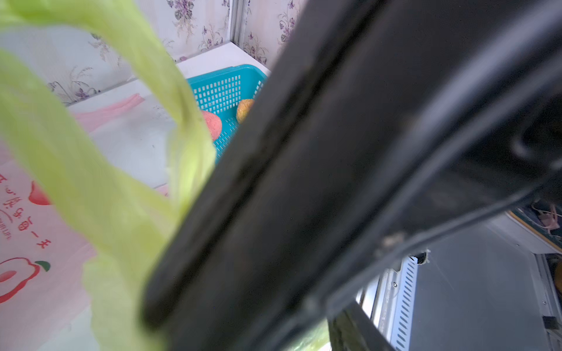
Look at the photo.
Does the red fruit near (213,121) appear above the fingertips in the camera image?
Yes
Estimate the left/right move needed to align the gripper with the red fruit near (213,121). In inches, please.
Left by 5.7 inches
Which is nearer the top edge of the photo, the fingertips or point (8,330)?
The fingertips
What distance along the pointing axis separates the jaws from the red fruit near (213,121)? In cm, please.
38.4 centimetres
